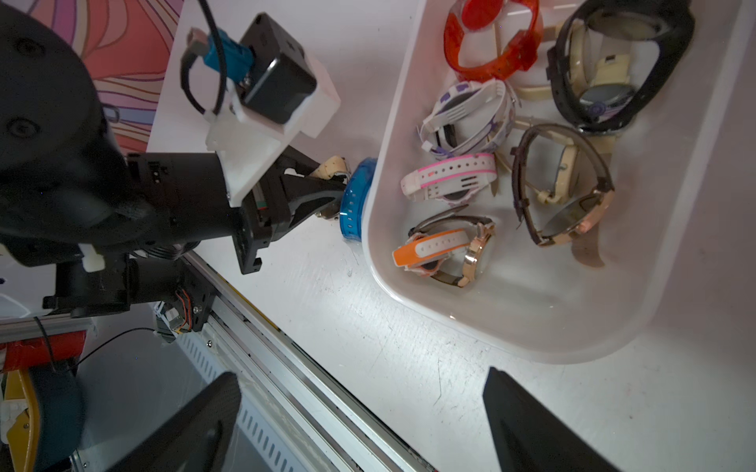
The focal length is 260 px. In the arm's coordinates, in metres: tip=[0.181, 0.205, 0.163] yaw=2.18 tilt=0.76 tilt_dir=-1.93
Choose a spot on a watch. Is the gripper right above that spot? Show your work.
Watch: pixel (450, 181)
Where the gripper would land: (452, 321)
Gap right in the picture ≈ 0.011 m
Gap up in the picture ≈ 0.103 m
Picture right, in the arm's axes = (cos(yaw), sin(yaw)) = (cos(2.18), sin(2.18)) = (-0.572, 0.820)
Picture up, in the arm's axes = (-sin(yaw), cos(yaw)) = (-0.820, -0.572)
Move = gap right × picture right + gap up × picture up = 0.011 × (-0.572, 0.820) + 0.103 × (-0.820, -0.572) = (-0.091, -0.050) m
New position = tip + move = (0.181, 0.205) + (-0.091, -0.050) = (0.090, 0.155) m
Distance to move = √((-0.091)² + (-0.050)²) = 0.104 m
Lined up (within 0.02 m)? 0.104 ≥ 0.02, so no
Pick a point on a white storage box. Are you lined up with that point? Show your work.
White storage box: pixel (560, 312)
Where the gripper would land: (452, 321)
Gap right in the picture ≈ 0.076 m
Gap up in the picture ≈ 0.014 m
Picture right, in the arm's axes = (cos(yaw), sin(yaw)) = (cos(2.18), sin(2.18)) = (-0.572, 0.820)
Picture up, in the arm's axes = (-sin(yaw), cos(yaw)) = (-0.820, -0.572)
Move = gap right × picture right + gap up × picture up = 0.076 × (-0.572, 0.820) + 0.014 × (-0.820, -0.572) = (-0.055, 0.054) m
New position = tip + move = (0.181, 0.205) + (-0.055, 0.054) = (0.126, 0.259) m
Distance to move = √((-0.055)² + 0.054²) = 0.077 m
Lined up (within 0.02 m)? 0.077 ≥ 0.02, so no
